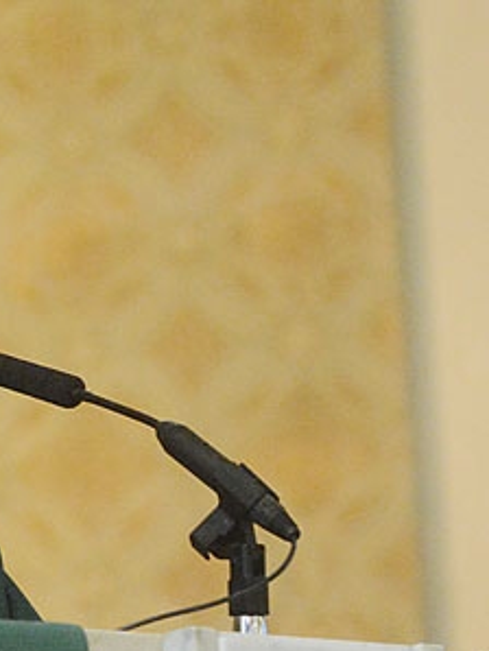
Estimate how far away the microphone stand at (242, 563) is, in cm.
597.3
